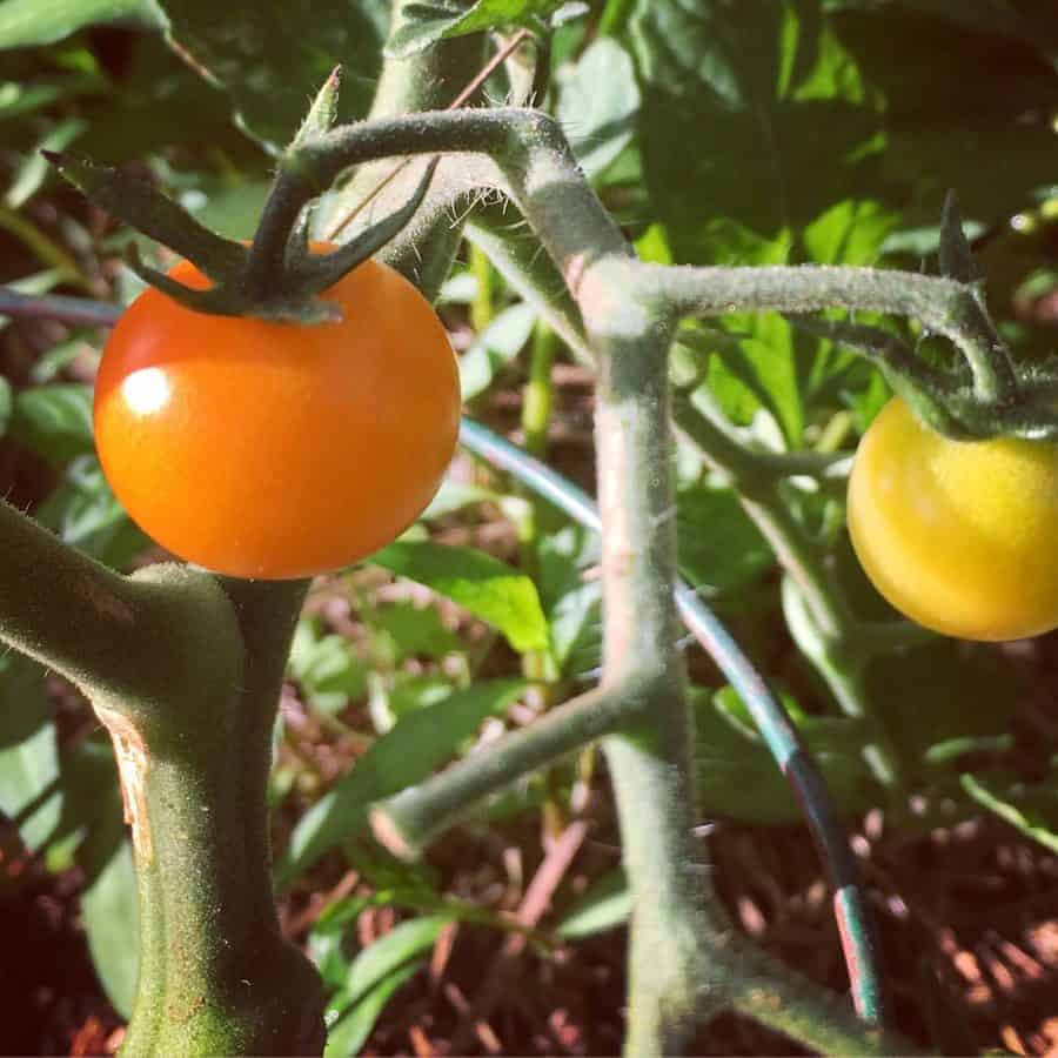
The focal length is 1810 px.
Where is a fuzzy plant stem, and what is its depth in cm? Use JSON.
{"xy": [500, 767], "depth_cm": 11.6}
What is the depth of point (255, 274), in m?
0.14
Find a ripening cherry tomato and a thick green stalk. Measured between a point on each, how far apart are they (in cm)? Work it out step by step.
Ripening cherry tomato: at (278, 426), depth: about 14.1 cm
Thick green stalk: at (648, 656), depth: about 12.6 cm
Difference across the image: about 3.3 cm
Depth difference = 14.1 - 12.6 = 1.5 cm
Straight-line distance = sqrt(difference across the image^2 + depth difference^2) = sqrt(3.3^2 + 1.5^2) = 3.6 cm
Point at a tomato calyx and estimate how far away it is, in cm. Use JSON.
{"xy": [233, 263], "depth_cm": 14.1}
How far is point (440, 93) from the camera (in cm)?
18.3
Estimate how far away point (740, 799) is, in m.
0.24
